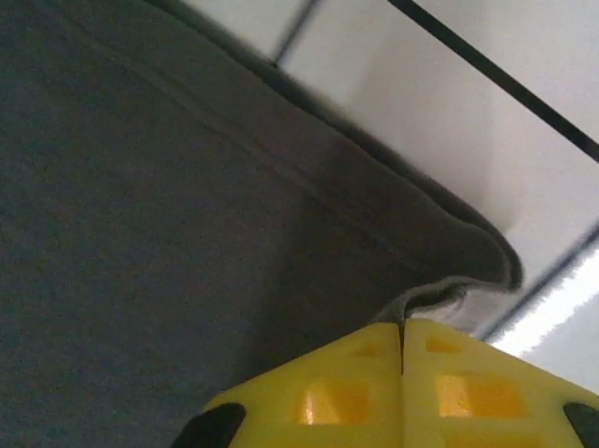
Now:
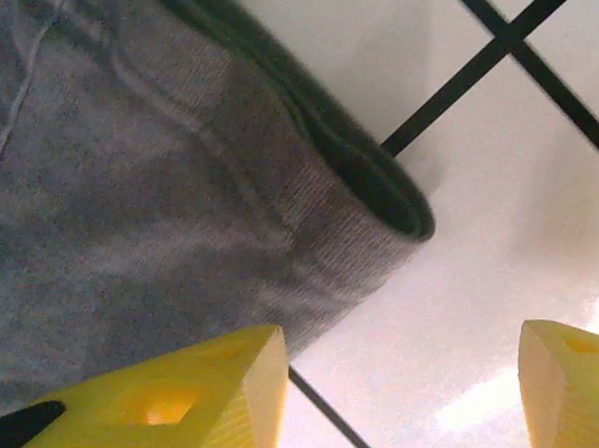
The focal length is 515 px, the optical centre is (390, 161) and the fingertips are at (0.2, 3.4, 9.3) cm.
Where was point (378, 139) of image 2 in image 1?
[264, 50]
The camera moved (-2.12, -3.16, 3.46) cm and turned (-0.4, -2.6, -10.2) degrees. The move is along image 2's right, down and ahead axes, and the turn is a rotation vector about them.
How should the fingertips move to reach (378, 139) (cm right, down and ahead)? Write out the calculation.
In image 1: (264, 50)
Lens distortion: small
Corrected for the turn = (264, 50) rotated by (0.4, 2.6, 10.2) degrees = (310, 29)
Shift in y = 29 - 139 = -110 px
Pixels from centre = 29 - 161 = -132 px
Depth = (focal length * move down - pixels from centre * move ahead) / shift = (515 * (-3.16) - (-132) * 3.46) / (-110) = (-1627.4 - (-456.72)) / (-110) = -1170.68 / (-110) = 10.6 cm
Right of the camera = (x - centre x) * depth / focal length = (378 - 390) * 10.6 / 515 = -0.2 cm
Down from the camera = (y - centre y) * depth / focal length = (139 - 161) * 10.6 / 515 = -0.5 cm
From the fingertips = (right, down, depth) - fingertips = (-0.2, -0.5, 10.6) - (0.2, 3.4, 9.3) = (-0.4, -3.9, 1.3) cm
Between the fingers? no
